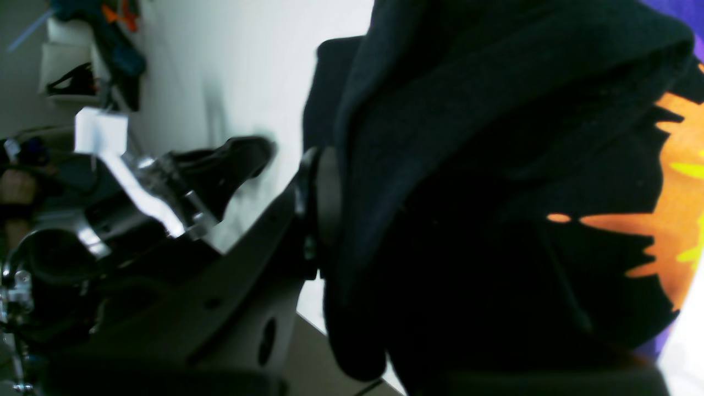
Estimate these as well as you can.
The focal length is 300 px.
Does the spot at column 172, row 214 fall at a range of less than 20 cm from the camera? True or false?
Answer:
False.
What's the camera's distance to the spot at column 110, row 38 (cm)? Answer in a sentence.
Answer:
The spot at column 110, row 38 appears at a camera distance of 64 cm.
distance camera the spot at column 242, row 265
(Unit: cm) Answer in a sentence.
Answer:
The spot at column 242, row 265 is at a depth of 7 cm.
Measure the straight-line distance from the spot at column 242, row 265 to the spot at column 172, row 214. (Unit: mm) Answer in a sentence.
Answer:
The distance from the spot at column 242, row 265 to the spot at column 172, row 214 is 337 mm.
